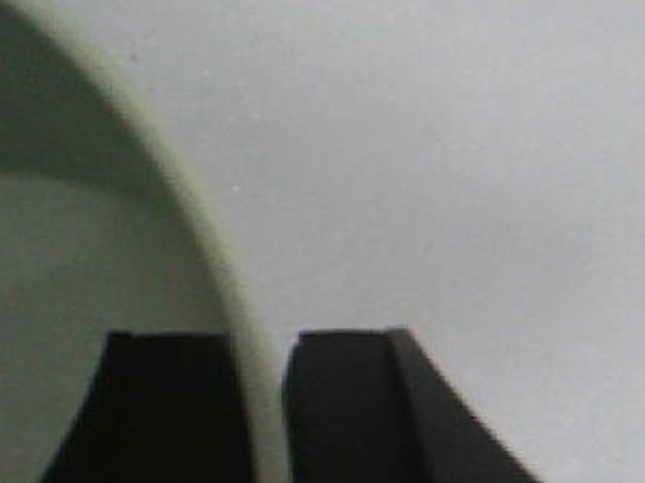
[request] If I'm looking through this camera, how far away is point [491, 473]? Measure in centimeters. Roughly is fine. Format: JSON
[reply] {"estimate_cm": 9}
[request] What's the camera depth reading for point [3, 458]? Measure in centimeters. Roughly is fine. Format: JSON
[reply] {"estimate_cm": 16}
[request] If I'm looking through this camera, how far away is point [620, 290]? Measure in centimeters. Roughly is fine. Format: JSON
[reply] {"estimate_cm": 18}
[request] What distance is point [439, 220] from the camera at? Measure in centimeters. Roughly is fine. Format: JSON
[reply] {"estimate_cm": 17}
[request] How far into the scene is point [615, 69], counting from the camera? Measure in centimeters. Roughly is fine. Format: JSON
[reply] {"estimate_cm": 18}
